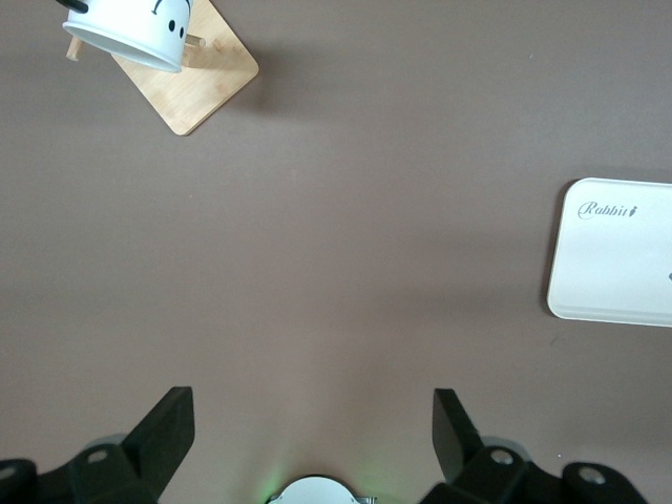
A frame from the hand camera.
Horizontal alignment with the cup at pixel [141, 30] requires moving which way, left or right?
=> left
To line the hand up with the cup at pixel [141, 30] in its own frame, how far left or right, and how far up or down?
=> left: 15.1 centimeters, up: 23.0 centimeters
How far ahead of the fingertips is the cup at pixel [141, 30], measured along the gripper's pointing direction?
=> 18.3 centimeters
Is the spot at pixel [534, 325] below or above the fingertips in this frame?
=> above
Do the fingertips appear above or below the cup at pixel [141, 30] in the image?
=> below
